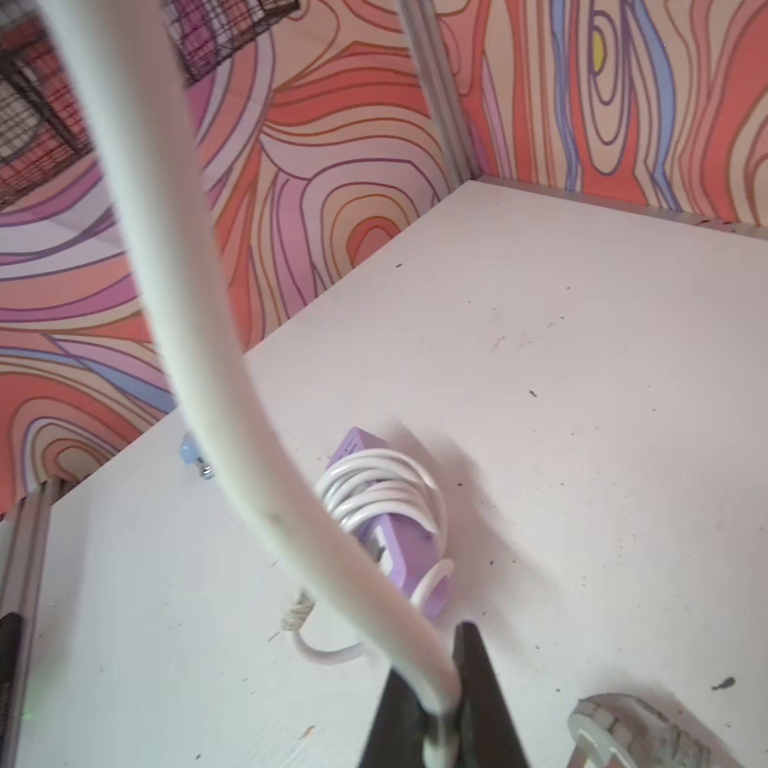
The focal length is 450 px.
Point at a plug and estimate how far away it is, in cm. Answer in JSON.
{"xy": [628, 739], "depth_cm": 19.0}
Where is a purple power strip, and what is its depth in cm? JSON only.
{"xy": [394, 534], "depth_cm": 24.9}
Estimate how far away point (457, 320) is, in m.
0.469
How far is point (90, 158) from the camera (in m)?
0.492
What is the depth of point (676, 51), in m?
0.392
